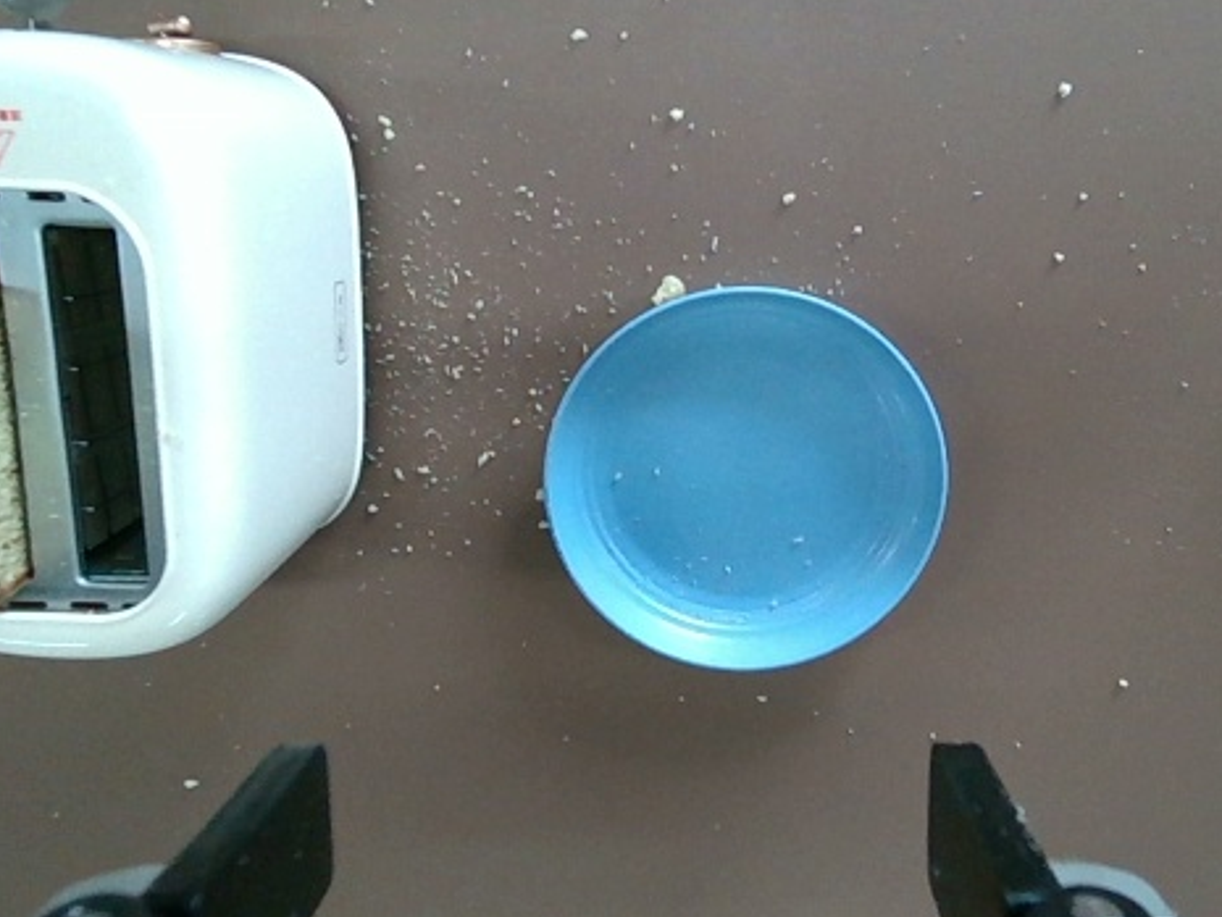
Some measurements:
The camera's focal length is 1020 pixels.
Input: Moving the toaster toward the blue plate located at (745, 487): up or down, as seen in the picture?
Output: Down.
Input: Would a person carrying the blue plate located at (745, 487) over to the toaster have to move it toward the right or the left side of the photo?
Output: Left.
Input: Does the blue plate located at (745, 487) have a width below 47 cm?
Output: Yes.
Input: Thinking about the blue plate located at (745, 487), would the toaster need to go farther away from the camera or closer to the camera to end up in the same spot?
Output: Farther.
